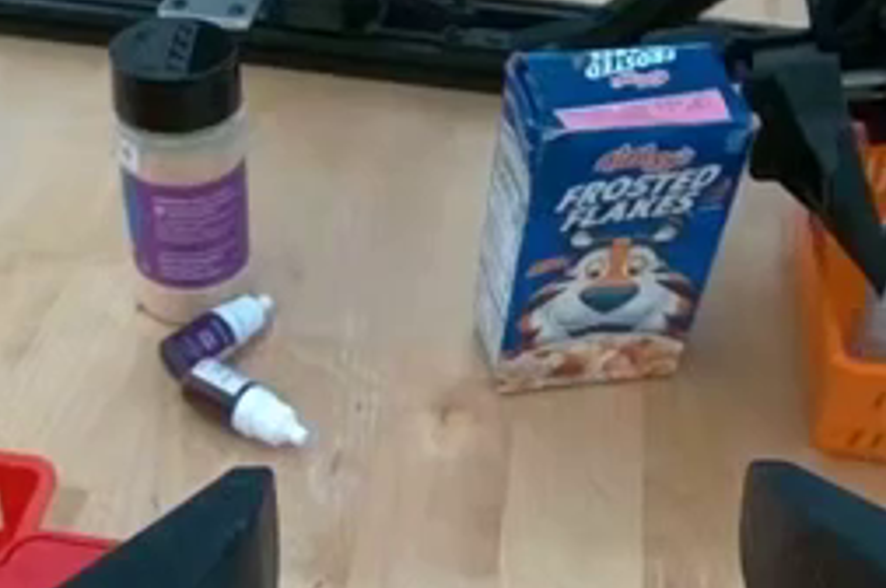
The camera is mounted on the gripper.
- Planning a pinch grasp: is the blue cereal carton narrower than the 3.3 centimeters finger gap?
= Nope
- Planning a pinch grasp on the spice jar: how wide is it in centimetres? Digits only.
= 4.2
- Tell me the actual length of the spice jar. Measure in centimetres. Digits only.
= 11.2
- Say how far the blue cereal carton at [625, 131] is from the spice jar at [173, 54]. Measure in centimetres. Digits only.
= 15.4
